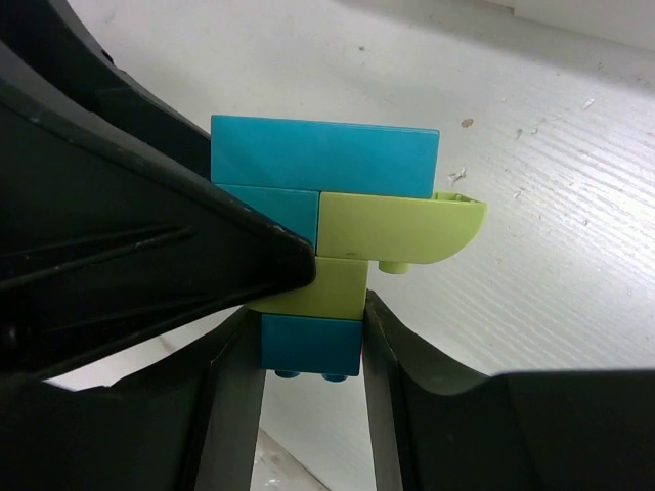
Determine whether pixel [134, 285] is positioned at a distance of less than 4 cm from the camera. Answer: Nope.
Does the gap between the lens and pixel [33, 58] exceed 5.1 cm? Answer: Yep.
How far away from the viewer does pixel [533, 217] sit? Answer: I'd say 19.0 cm.
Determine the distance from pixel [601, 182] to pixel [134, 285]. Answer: The distance is about 19.3 cm.
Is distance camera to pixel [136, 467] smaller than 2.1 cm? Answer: Nope.
